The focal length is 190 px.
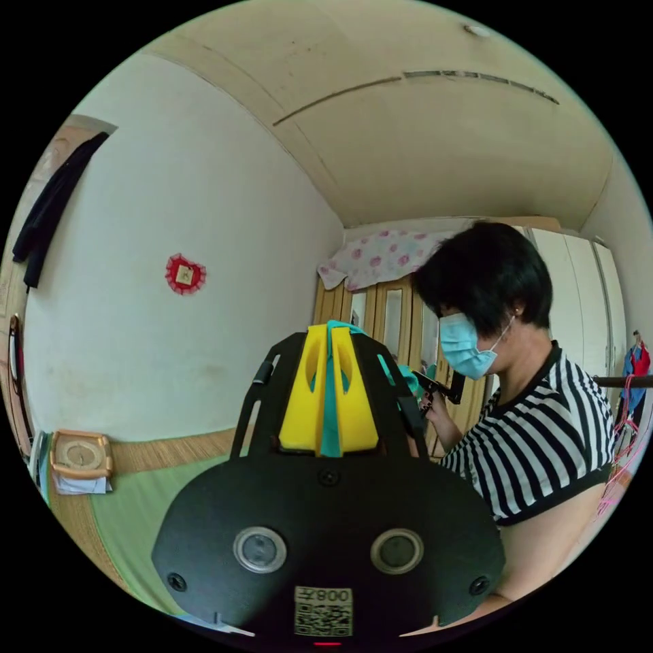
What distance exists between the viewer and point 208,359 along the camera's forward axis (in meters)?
1.281

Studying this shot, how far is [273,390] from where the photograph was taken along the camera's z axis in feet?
0.255

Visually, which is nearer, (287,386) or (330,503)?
(330,503)

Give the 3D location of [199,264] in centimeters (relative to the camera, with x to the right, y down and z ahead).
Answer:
(-94.5, -49.6, 116.2)

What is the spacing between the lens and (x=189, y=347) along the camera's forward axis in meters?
1.140

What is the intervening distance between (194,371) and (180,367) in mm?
115

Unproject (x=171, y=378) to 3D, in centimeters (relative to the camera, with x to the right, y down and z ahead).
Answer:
(-106.6, 30.9, 100.9)

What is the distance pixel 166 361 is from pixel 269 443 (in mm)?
1408

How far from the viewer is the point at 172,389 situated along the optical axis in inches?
40.02

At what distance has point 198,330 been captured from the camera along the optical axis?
1.198 metres

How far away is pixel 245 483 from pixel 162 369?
55.79 inches

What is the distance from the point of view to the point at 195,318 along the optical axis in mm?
1176

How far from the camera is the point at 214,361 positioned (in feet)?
4.352

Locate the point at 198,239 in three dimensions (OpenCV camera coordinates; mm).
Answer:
(-955, -680, 1110)

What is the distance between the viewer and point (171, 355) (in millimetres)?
1017

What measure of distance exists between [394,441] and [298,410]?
0.125 feet

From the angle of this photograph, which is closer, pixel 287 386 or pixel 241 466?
pixel 241 466

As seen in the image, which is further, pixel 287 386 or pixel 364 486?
pixel 287 386

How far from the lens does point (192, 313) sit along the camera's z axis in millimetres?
1153
